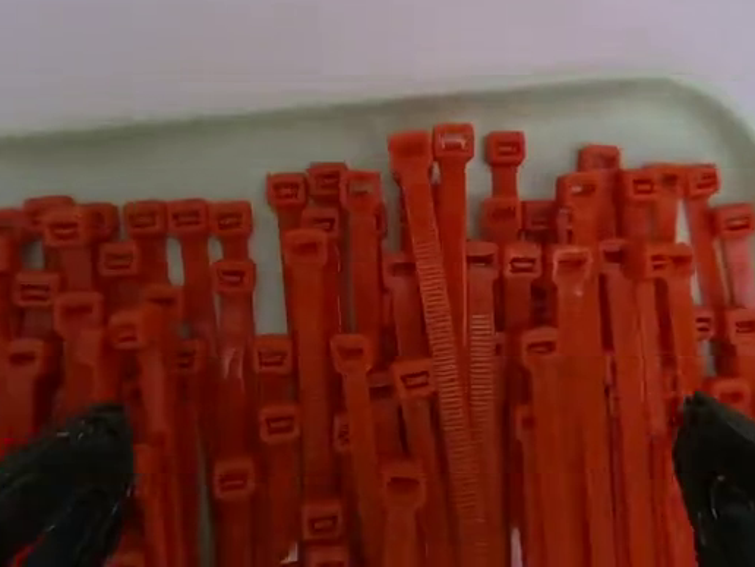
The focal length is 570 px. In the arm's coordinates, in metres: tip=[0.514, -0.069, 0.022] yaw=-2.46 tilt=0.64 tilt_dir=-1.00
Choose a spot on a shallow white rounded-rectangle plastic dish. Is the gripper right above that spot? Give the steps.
Shallow white rounded-rectangle plastic dish: at (659, 119)
Spot straight below the gripper: (394, 405)
Gap right in the image ≈ 0.069 m
Gap up in the image ≈ 0.069 m
Image right, in the arm's axes = (cos(yaw), sin(yaw)) = (cos(-2.46), sin(-2.46)) = (-0.777, -0.630)
Image up, in the arm's axes = (-sin(yaw), cos(yaw)) = (0.630, -0.777)
Move = gap right · image right + gap up · image up = 0.069 · (-0.777, -0.630) + 0.069 · (0.630, -0.777) = (-0.010, -0.097) m
Goal = tip + move = (0.514, -0.069) + (-0.010, -0.097) = (0.504, -0.166) m
Distance to move = √((-0.010)² + (-0.097)²) = 0.098 m
Lined up (within 0.02 m)? 0.098 ≥ 0.02, so no
